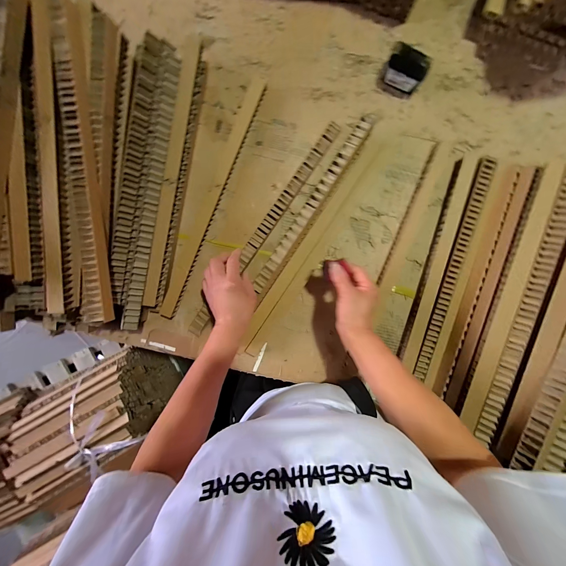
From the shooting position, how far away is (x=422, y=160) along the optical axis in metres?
0.509

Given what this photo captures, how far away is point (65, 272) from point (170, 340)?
0.220m

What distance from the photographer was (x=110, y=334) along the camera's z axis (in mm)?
523

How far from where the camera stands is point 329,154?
50.9 cm

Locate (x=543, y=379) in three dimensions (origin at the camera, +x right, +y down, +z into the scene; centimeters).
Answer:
(40.0, 14.8, 38.3)

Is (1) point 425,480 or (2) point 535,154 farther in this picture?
(2) point 535,154

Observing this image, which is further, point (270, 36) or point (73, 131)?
point (270, 36)

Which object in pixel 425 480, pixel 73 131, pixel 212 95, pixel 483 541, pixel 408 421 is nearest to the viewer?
pixel 483 541

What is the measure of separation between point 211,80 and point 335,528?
0.696 metres

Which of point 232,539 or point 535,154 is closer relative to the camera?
point 232,539

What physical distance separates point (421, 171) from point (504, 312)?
0.306 meters

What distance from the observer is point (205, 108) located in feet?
1.661

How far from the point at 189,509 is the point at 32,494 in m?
0.974

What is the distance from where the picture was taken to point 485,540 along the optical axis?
0.161m

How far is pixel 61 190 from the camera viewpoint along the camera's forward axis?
0.410 meters

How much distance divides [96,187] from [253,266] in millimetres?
295

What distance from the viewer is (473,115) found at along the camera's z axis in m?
0.506

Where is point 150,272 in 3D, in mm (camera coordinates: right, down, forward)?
(-251, -20, 473)

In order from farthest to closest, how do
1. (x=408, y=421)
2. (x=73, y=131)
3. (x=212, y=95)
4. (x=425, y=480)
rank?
(x=212, y=95), (x=73, y=131), (x=408, y=421), (x=425, y=480)

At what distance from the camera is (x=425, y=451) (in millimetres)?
306

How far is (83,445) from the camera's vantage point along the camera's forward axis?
731 millimetres

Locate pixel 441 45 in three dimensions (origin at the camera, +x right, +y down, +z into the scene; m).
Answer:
(0.320, -0.479, 0.504)

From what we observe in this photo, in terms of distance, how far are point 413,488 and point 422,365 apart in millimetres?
373
